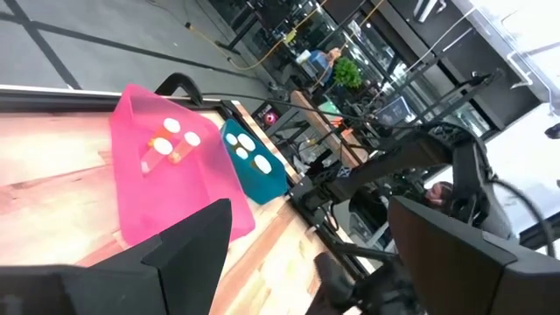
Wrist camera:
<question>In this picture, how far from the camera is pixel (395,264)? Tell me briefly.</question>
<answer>The camera is 0.36 meters from pixel (395,264).</answer>
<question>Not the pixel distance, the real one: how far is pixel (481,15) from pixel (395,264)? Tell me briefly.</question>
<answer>approx 4.11 meters</answer>
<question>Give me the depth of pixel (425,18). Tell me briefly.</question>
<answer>Its depth is about 3.42 meters.</answer>
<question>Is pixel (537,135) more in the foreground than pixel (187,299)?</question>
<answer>no</answer>
